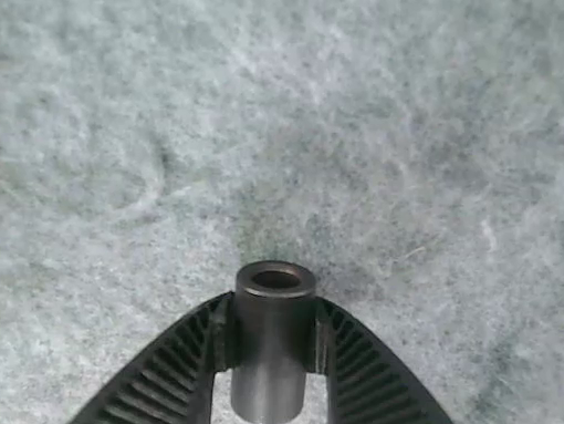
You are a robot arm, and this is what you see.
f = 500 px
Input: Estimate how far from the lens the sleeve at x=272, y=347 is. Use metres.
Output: Its depth is about 0.112 m.
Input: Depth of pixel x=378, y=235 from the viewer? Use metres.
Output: Roughly 0.125 m.
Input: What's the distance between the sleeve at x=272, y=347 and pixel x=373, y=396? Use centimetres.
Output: About 2.9 cm, straight-line.
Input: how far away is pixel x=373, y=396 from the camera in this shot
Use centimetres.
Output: It's roughly 9.0 cm from the lens.
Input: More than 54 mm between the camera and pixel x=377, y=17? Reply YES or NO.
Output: YES
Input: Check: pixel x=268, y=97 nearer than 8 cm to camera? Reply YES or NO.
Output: NO
